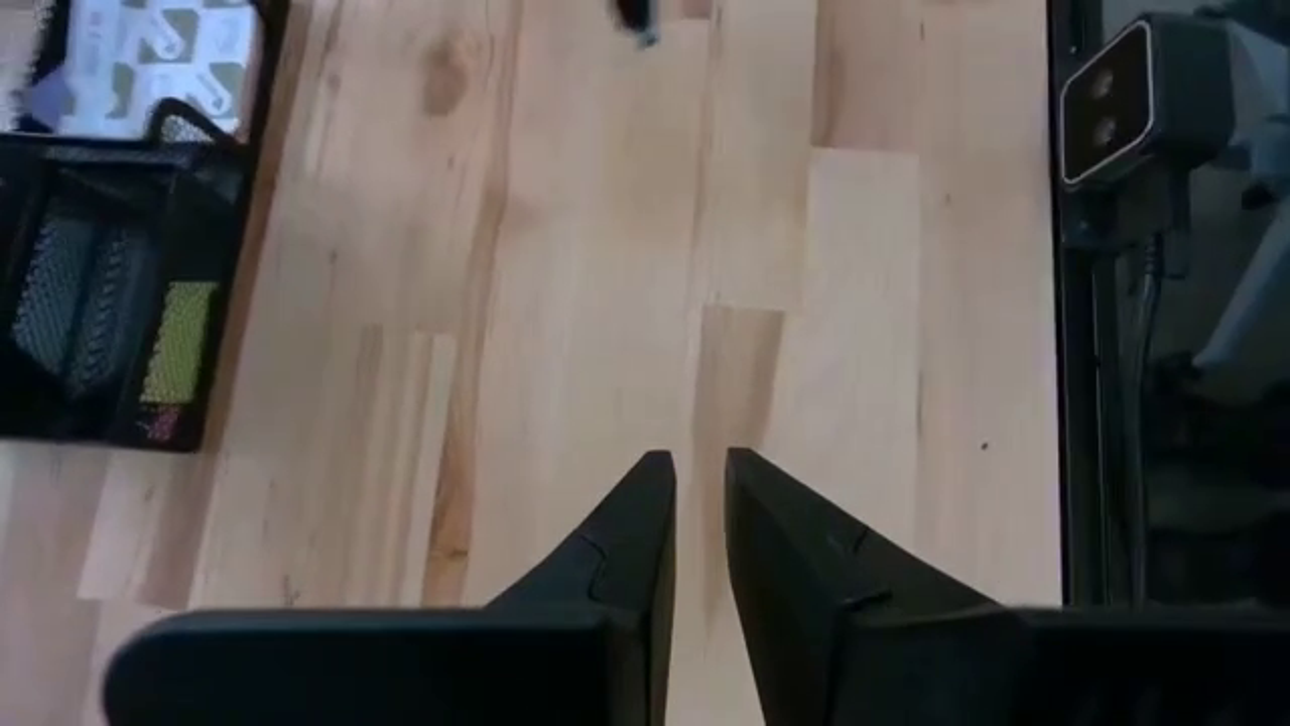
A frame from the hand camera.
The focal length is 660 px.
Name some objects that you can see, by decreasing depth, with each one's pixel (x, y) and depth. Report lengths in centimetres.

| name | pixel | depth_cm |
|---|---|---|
| white plastic package | [125, 57] | 27.3 |
| black mesh desk organizer | [119, 259] | 26.6 |
| small black object | [1162, 89] | 20.3 |

